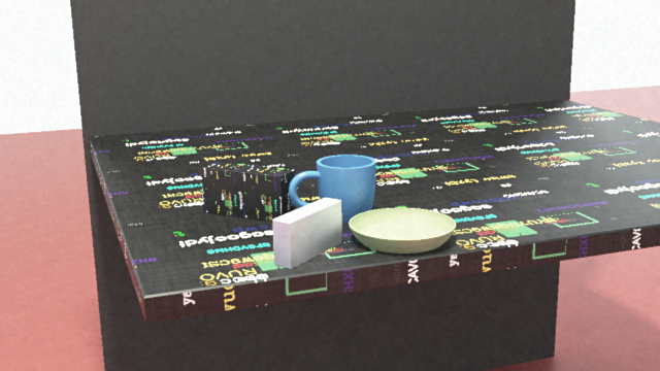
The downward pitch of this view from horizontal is 15 deg.
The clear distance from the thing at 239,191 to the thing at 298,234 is 0.089 meters.
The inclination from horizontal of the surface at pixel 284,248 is 90 deg.
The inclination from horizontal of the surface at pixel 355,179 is 88 deg.
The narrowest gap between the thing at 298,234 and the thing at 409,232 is 0.010 meters.
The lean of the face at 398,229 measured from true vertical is 90 deg.
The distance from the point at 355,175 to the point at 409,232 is 0.101 meters.
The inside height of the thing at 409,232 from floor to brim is 0.015 meters.
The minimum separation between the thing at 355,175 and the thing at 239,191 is 0.008 meters.
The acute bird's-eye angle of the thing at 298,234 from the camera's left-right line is 56 deg.
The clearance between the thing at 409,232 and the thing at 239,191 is 0.100 meters.
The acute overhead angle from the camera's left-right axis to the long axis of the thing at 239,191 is 26 deg.
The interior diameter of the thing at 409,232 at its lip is 0.124 meters.
